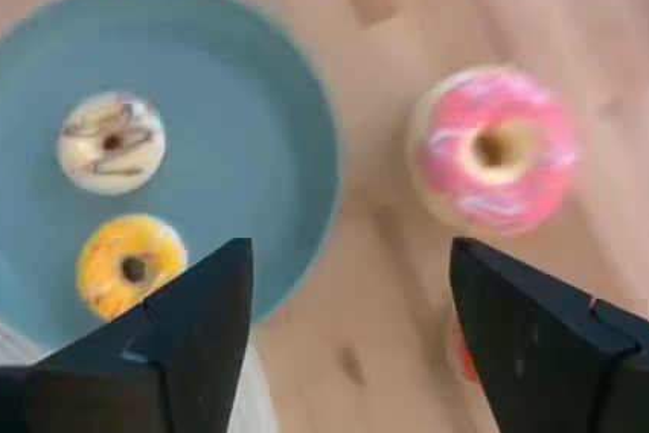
1. Suppose someone nudged the pink-frosted donut near x=492, y=150 closer to the gripper. In the camera's view, would it shift left or right?
(a) right
(b) left
(b)
2. Reading the image line by line, starting at the top like a page of text, which of the tiny yellow donut near x=133, y=264 or the pink-frosted donut near x=492, y=150 comes earlier?
(a) the tiny yellow donut
(b) the pink-frosted donut
(b)
3. Compared with the spot now at the image centre, does the pink-frosted donut near x=492, y=150 slip out of the picture later or earlier when the camera turns left?
(a) earlier
(b) later
(a)
